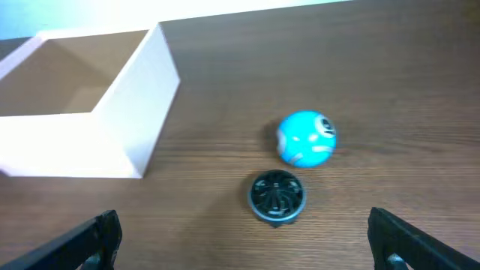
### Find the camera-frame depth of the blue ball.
Around 0.232 meters.

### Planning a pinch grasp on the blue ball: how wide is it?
Around 0.055 meters.

